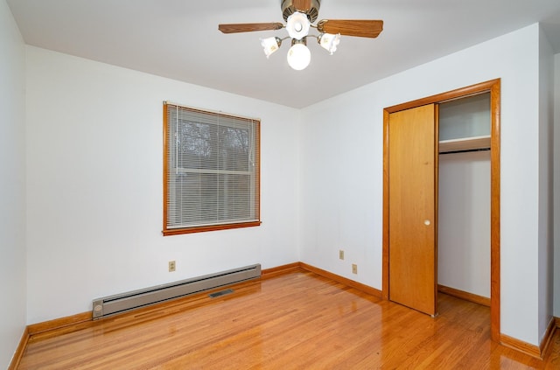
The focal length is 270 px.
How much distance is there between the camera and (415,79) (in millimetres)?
2773

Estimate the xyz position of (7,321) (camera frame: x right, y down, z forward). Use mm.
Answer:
(-1803, 903, 1782)

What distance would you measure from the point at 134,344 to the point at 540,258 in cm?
323

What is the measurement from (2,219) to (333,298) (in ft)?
9.63

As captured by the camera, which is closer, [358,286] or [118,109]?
[118,109]

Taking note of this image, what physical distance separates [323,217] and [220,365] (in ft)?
7.64

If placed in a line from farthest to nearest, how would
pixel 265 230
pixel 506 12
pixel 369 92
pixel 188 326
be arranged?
1. pixel 265 230
2. pixel 369 92
3. pixel 188 326
4. pixel 506 12

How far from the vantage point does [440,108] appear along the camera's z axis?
3215mm

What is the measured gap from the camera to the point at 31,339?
223 centimetres

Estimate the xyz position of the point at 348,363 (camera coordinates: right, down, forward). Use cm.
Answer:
(50, 129, 195)

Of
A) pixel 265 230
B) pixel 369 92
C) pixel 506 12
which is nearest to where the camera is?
pixel 506 12

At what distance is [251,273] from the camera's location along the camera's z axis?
3605 mm

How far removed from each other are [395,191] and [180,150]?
2470 millimetres

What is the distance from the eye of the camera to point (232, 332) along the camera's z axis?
2.35 metres

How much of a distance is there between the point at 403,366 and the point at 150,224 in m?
2.65

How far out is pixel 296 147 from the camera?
167 inches

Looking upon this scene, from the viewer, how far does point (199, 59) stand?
2586mm

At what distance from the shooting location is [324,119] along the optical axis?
3.83 m

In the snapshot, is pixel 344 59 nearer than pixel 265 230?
Yes

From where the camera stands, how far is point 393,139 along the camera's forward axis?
298cm

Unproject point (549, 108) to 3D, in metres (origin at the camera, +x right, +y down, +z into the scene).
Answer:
(2.28, -0.65, 2.27)

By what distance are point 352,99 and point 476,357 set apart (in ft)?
9.25

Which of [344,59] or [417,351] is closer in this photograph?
[417,351]
